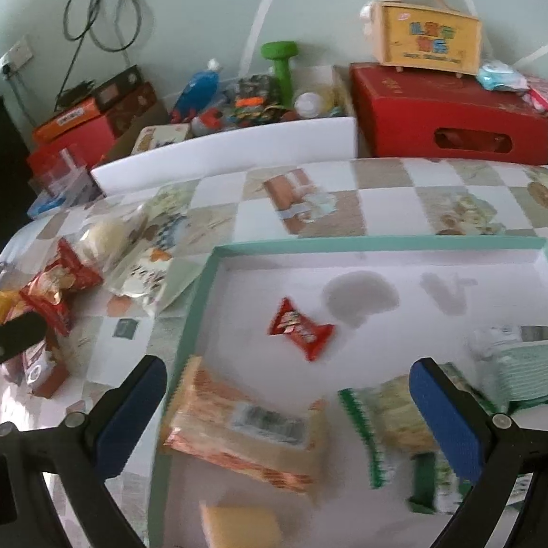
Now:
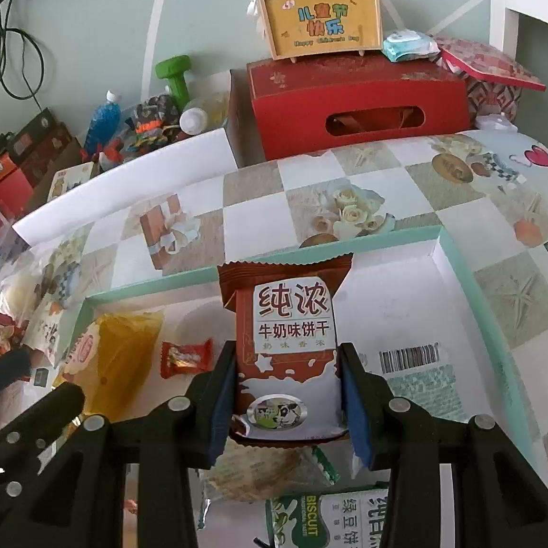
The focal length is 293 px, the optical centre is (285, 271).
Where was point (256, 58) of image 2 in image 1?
[361, 59]
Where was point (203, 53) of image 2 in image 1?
[308, 43]
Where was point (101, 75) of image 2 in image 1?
[200, 44]
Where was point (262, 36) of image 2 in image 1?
[368, 39]
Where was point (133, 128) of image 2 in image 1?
[230, 101]
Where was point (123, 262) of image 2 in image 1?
[245, 221]
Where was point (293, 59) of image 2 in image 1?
[400, 68]
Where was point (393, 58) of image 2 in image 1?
[488, 86]
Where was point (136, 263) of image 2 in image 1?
[262, 224]
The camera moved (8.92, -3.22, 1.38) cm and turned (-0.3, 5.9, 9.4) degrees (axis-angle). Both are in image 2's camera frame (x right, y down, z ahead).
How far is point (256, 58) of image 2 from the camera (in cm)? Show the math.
Match in image 1: (361, 59)
Lens distortion: too large to triangulate
Depth ≈ 47.8 cm
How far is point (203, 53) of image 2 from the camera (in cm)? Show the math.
Match in image 1: (308, 43)
Lens distortion: too large to triangulate
Depth ≈ 45.3 cm
